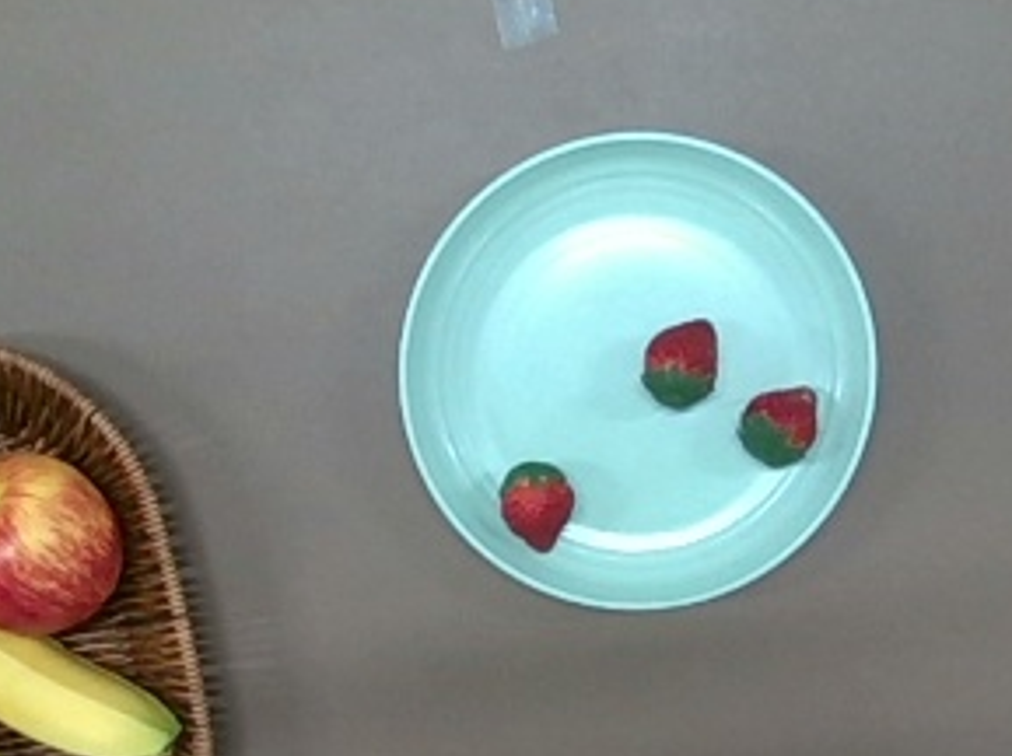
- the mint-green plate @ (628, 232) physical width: 19.7 cm
